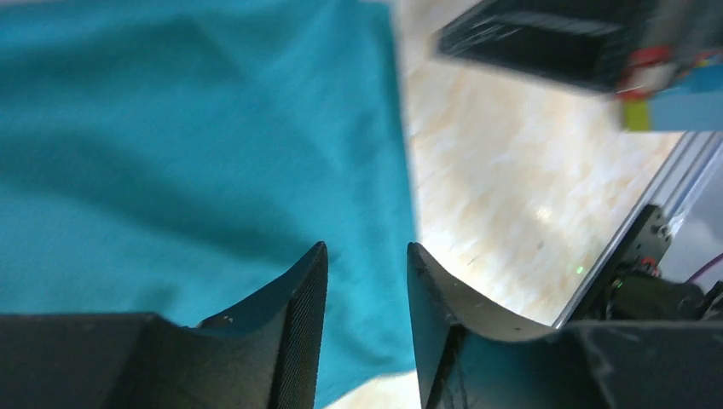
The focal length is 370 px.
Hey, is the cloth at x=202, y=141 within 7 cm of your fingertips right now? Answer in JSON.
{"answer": false}
